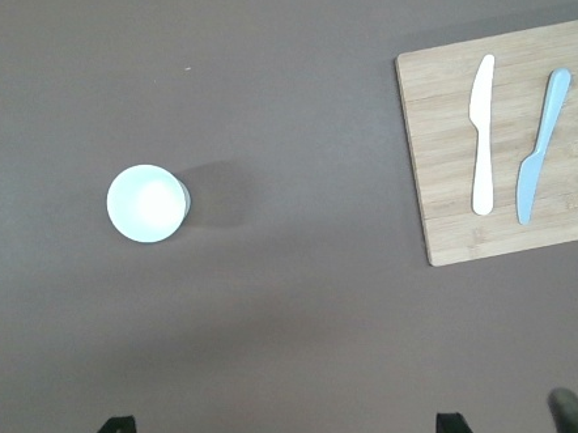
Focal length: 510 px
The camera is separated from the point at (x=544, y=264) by 0.568 meters.
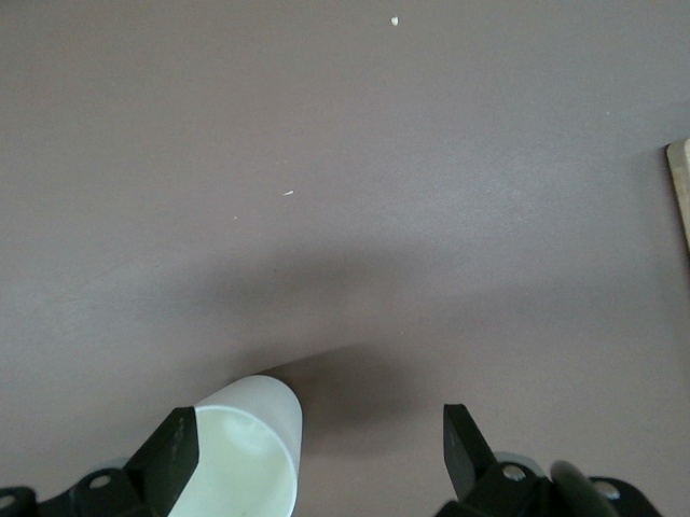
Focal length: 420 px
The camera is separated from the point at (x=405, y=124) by 0.260 meters.
